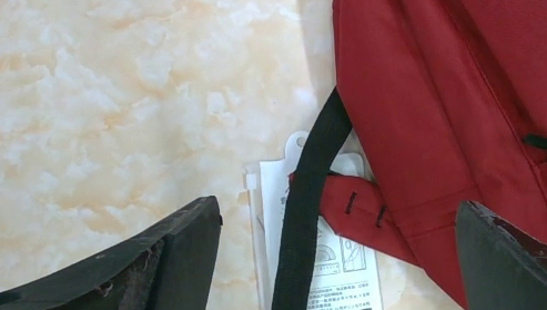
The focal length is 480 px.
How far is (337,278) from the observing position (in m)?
0.327

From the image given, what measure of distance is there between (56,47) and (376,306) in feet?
0.968

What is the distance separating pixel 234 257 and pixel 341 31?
17.0cm

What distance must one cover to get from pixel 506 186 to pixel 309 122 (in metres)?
0.146

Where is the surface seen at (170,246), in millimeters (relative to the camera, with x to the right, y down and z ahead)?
(-22, 20, 110)

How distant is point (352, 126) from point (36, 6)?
0.249m

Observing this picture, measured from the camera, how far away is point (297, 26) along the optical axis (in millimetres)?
364

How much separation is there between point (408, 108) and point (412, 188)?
0.051 m

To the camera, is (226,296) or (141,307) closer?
(141,307)

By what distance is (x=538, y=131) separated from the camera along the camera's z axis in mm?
248

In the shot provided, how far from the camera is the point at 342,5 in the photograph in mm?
314

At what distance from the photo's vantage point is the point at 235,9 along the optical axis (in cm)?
36.8

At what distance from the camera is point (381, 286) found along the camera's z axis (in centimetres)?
32.9

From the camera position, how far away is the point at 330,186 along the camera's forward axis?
328 millimetres

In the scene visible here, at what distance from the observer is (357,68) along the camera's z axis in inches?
12.34

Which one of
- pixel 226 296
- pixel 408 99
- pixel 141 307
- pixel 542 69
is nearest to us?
pixel 141 307

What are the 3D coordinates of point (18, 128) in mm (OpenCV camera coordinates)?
(-177, -19, 359)

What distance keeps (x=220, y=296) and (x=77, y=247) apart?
102 mm

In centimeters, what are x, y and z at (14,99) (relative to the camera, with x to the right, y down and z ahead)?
(-18.1, -3.9, 36.3)

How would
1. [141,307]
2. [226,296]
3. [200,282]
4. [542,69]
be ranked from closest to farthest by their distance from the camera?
[141,307] → [200,282] → [542,69] → [226,296]

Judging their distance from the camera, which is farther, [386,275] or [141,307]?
[386,275]

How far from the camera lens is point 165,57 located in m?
0.364

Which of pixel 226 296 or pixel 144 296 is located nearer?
pixel 144 296
